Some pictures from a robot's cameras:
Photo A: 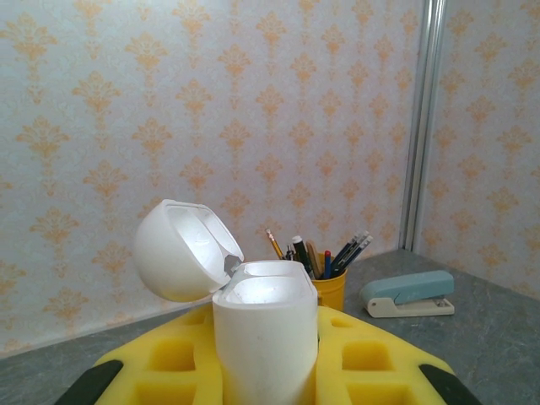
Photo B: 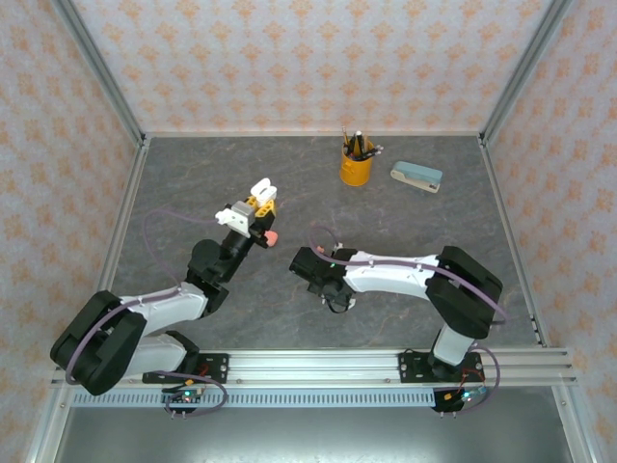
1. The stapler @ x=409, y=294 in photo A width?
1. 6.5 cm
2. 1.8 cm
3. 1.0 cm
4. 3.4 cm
1
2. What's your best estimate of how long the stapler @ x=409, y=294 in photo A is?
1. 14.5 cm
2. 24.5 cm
1
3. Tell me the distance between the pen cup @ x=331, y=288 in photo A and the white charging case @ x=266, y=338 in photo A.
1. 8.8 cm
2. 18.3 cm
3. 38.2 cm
3
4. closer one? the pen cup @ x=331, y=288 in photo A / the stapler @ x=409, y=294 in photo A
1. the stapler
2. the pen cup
2
